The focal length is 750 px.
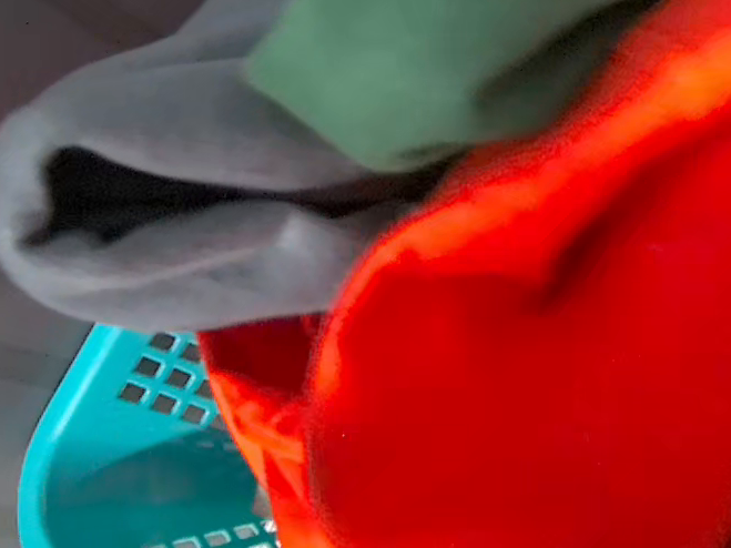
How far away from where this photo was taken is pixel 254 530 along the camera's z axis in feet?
1.028

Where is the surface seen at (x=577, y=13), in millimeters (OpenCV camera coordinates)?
(30, -34, 99)

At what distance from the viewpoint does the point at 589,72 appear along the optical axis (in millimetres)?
103

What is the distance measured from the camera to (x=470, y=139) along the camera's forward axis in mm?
100

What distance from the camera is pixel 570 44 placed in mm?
102

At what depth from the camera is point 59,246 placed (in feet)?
0.372

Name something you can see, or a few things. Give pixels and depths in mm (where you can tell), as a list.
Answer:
- grey t-shirt (139, 240): 121 mm
- red t-shirt (713, 192)
- teal basket (139, 503): 293 mm

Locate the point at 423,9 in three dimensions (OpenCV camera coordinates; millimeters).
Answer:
(8, -32, 93)

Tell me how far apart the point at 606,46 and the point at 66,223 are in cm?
8.4

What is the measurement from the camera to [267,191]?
0.417 feet

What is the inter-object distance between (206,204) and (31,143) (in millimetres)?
31

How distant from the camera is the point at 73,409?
0.914 ft

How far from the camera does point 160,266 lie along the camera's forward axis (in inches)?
4.85
